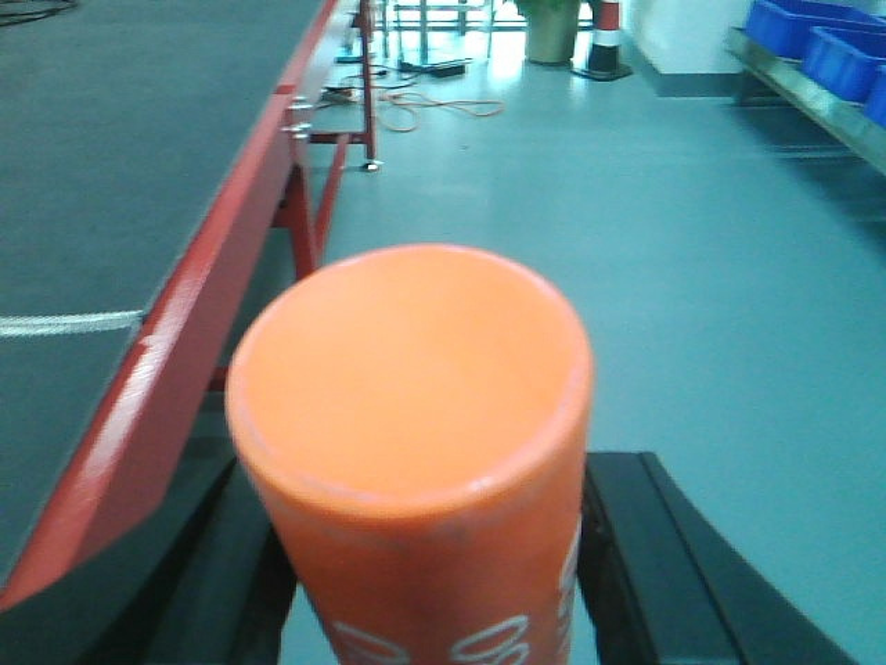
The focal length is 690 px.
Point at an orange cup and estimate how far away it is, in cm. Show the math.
Position in the image: (410, 388)
Edges: (240, 455), (583, 455)
Apparent size = 583 − 240 = 343 px
True size ≈ 4.0 cm
Depth = focal length × true size ÷ apparent size = 690 × 4.0 ÷ 343 = 8.0 cm
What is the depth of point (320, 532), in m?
0.077
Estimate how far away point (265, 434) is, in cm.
8.0
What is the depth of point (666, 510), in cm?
9.3
